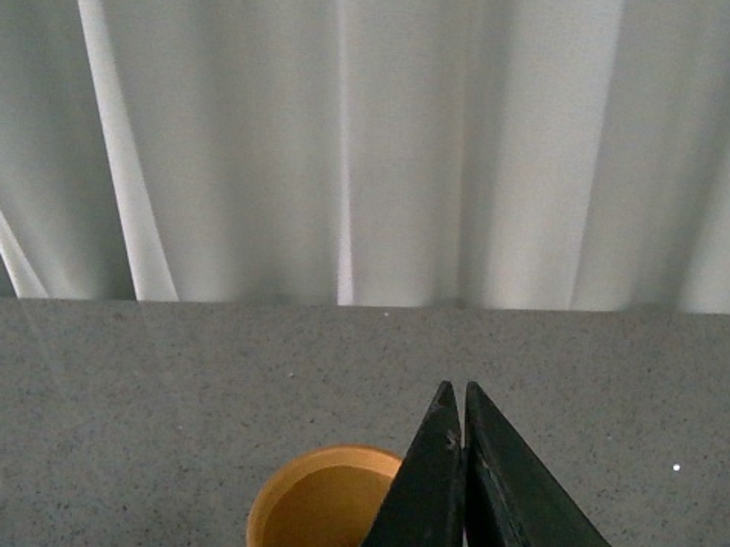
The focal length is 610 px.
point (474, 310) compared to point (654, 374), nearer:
point (654, 374)
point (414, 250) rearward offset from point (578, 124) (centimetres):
10
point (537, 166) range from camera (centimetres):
51
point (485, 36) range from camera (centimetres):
48
